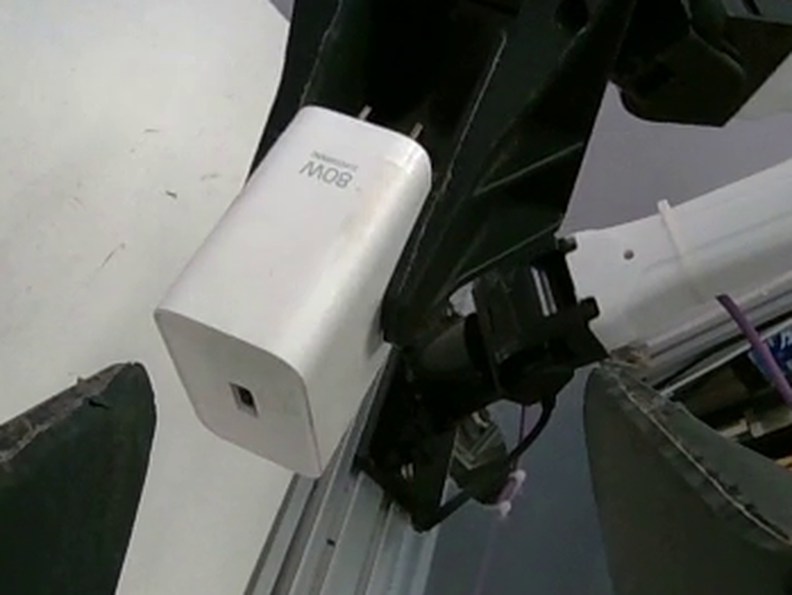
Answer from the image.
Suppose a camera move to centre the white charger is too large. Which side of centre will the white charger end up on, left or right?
right
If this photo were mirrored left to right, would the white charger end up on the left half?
no
